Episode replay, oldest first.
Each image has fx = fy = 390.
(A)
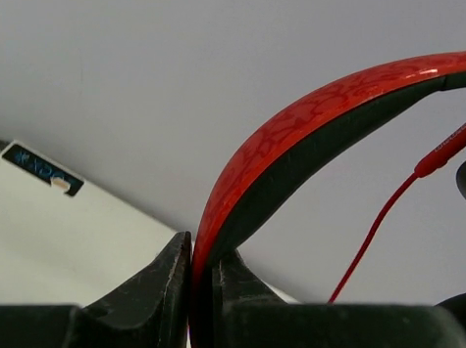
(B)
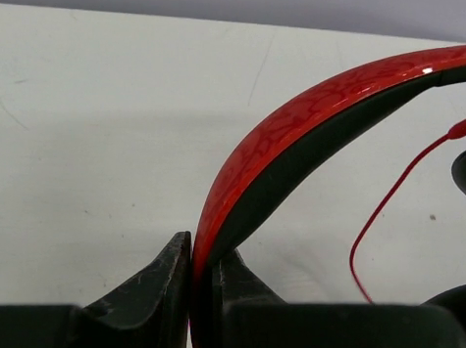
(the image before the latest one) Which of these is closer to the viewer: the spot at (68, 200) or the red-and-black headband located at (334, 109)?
red-and-black headband located at (334, 109)

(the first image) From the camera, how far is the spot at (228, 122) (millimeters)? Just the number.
430

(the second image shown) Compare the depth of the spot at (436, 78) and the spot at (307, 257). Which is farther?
spot at (307, 257)

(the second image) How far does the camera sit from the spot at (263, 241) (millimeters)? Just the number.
329

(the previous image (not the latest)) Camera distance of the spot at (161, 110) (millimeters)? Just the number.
442

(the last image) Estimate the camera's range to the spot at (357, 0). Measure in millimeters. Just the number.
414

